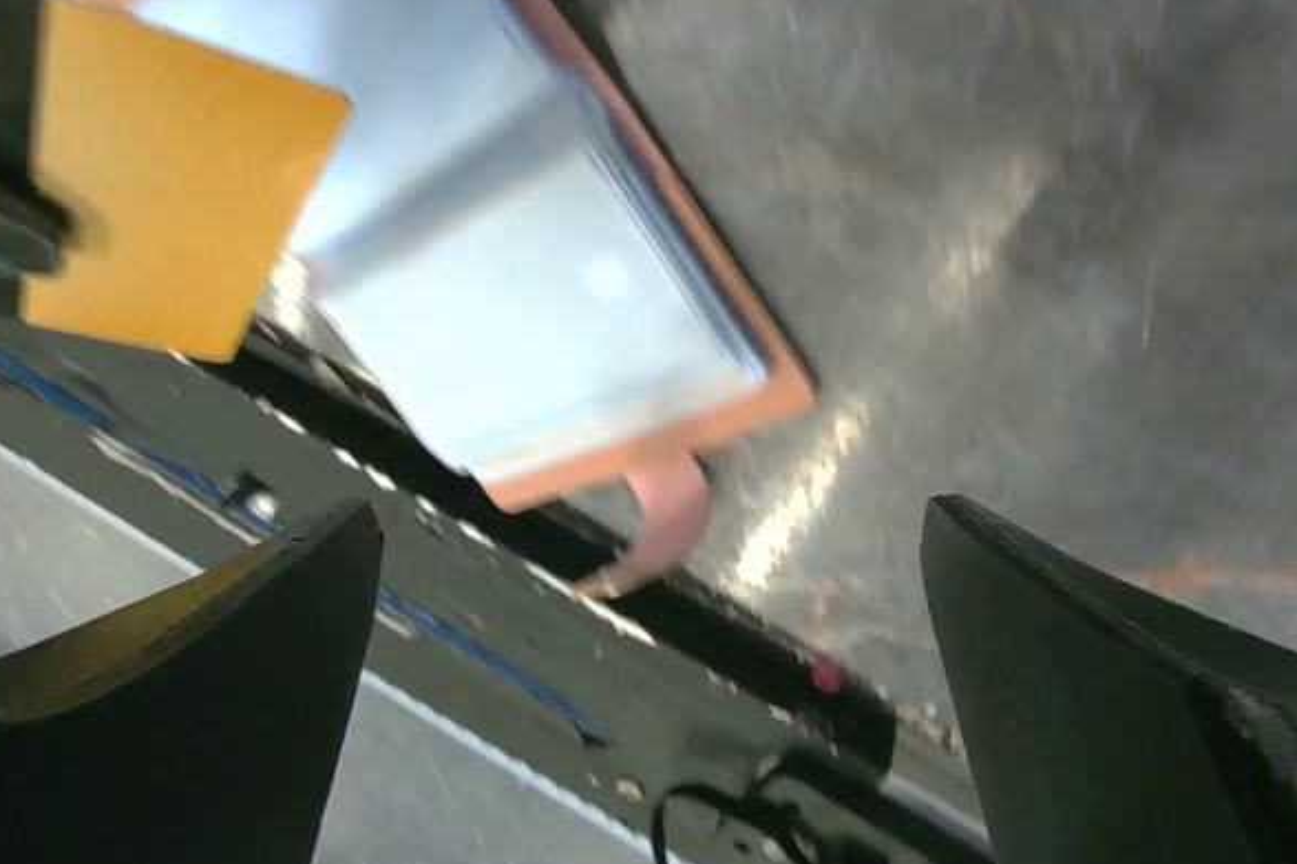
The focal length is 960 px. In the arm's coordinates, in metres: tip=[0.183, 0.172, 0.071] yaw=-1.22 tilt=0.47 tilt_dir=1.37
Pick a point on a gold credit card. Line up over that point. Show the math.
Gold credit card: at (164, 135)
Going straight down, the gripper lands at: (770, 326)
Offset right in the picture ≈ -0.067 m
Offset up in the picture ≈ 0.056 m
Picture right, in the arm's axes = (cos(yaw), sin(yaw)) = (cos(-1.22), sin(-1.22)) = (0.344, -0.939)
Picture up, in the arm's axes = (-sin(yaw), cos(yaw)) = (0.939, 0.344)
Move = offset right · picture right + offset up · picture up = -0.067 · (0.344, -0.939) + 0.056 · (0.939, 0.344) = (0.030, 0.082) m
Target = tip + move = (0.183, 0.172) + (0.030, 0.082) = (0.213, 0.254) m
Distance to move = √(0.030² + 0.082²) = 0.087 m
Lined up already (within 0.02 m)? 0.087 ≥ 0.02, so no
